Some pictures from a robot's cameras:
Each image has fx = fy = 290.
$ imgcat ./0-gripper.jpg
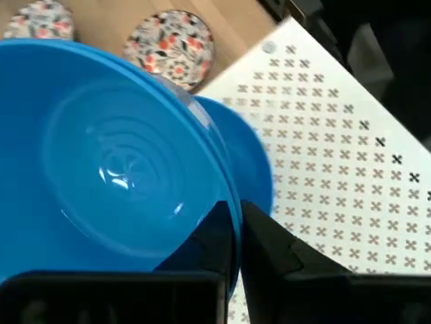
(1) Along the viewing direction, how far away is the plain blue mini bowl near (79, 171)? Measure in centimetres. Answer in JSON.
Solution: {"answer_cm": 14.1}
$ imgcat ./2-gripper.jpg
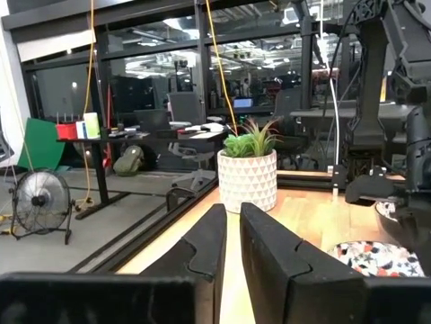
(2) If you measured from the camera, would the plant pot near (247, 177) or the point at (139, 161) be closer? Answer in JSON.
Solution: {"answer": "plant pot near (247, 177)"}
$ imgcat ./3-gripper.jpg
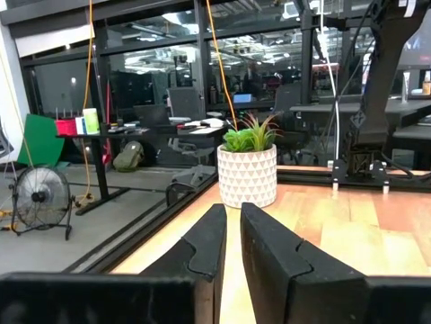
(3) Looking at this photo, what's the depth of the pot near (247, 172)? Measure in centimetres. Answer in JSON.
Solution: {"answer_cm": 61.1}
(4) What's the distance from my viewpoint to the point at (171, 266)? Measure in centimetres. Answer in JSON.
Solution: {"answer_cm": 6.1}
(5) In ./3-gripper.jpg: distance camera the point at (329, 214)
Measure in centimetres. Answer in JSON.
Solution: {"answer_cm": 58.7}
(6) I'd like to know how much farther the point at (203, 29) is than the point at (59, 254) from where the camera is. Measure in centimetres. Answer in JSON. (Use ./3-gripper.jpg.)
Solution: {"answer_cm": 138.0}
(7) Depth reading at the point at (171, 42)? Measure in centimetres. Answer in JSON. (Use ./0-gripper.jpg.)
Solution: {"answer_cm": 40.5}
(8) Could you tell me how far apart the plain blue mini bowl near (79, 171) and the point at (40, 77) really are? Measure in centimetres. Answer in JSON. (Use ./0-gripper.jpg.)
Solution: {"answer_cm": 4.8}
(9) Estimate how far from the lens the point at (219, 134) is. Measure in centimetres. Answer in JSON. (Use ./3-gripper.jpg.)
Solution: {"answer_cm": 215.0}
